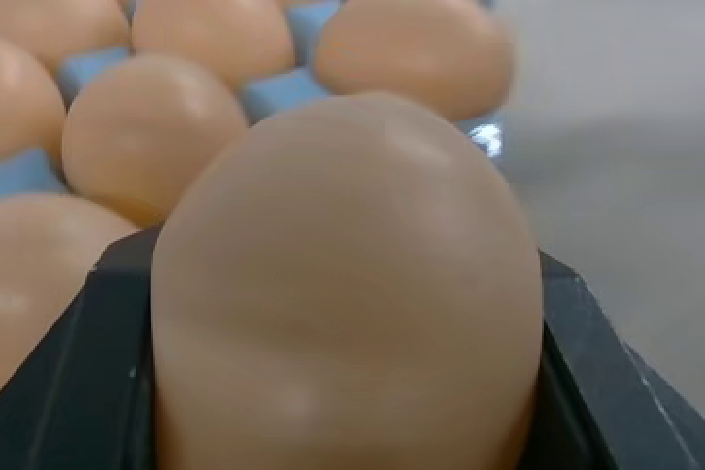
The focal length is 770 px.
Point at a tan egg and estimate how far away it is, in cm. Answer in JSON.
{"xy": [348, 267], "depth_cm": 6.4}
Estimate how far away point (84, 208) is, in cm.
13.4
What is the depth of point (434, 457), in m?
0.062
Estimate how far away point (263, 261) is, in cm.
6.5
